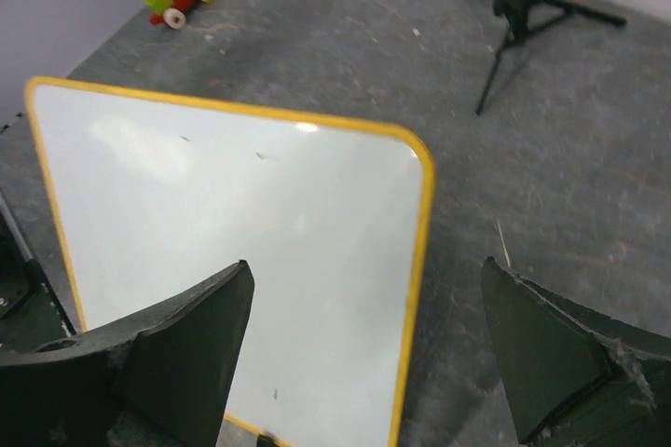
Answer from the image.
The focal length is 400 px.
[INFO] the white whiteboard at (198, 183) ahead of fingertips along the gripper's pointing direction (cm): 11.9
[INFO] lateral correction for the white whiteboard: left
